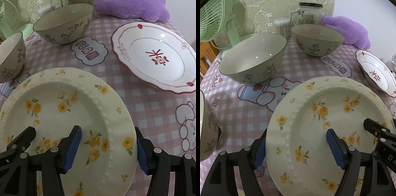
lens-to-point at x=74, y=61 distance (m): 0.190
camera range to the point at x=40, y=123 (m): 0.140
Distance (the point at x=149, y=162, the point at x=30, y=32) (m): 0.436
